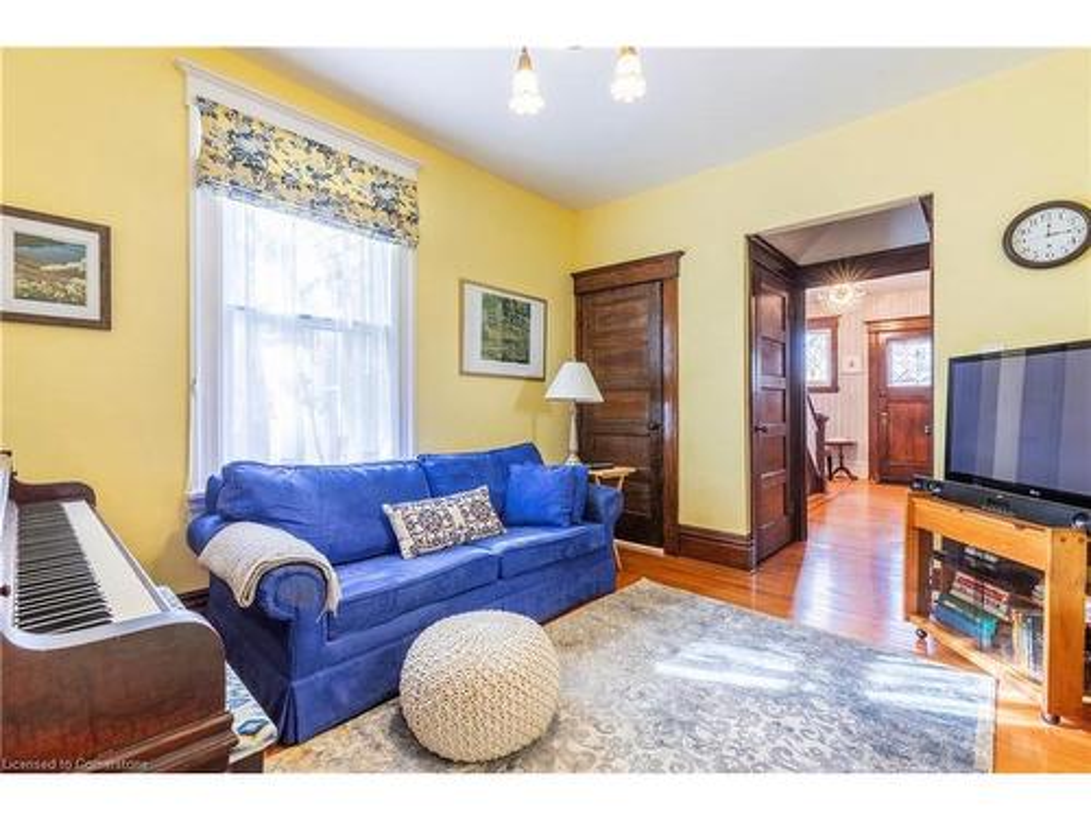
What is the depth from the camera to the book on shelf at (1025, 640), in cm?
189.4
